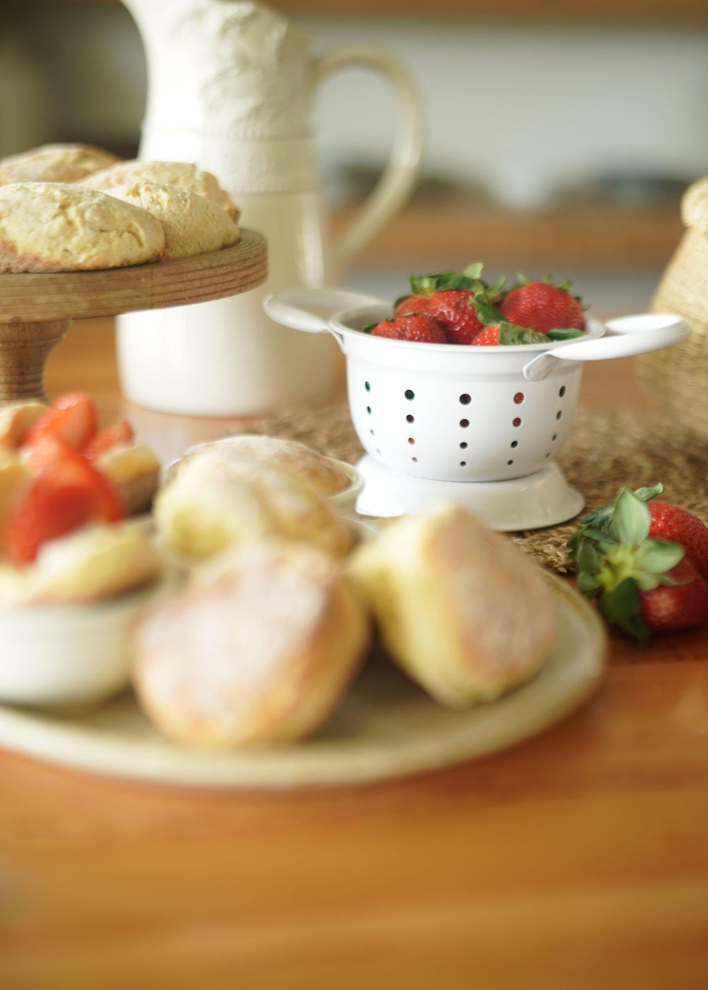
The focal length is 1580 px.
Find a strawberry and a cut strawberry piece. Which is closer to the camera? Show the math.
Strawberry: pixel (450, 301), depth: about 67.9 cm
Cut strawberry piece: pixel (67, 422), depth: about 54.7 cm
Compare the depths: 54.7 < 67.9
Closer: cut strawberry piece
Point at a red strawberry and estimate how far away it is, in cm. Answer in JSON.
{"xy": [542, 307], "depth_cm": 67.3}
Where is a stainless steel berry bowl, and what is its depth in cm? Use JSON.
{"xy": [463, 392], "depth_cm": 66.2}
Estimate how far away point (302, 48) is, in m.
0.847
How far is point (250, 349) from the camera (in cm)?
86.7
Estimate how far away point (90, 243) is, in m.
0.622
